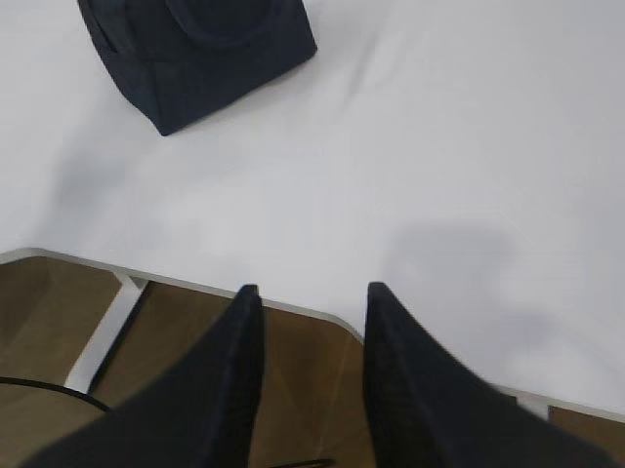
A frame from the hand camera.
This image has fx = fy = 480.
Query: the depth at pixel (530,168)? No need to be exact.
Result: about 19 inches
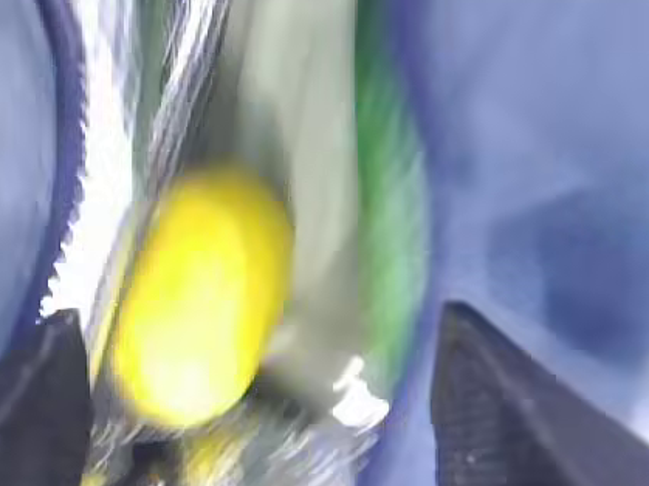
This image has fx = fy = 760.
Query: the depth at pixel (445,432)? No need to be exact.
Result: about 5 inches
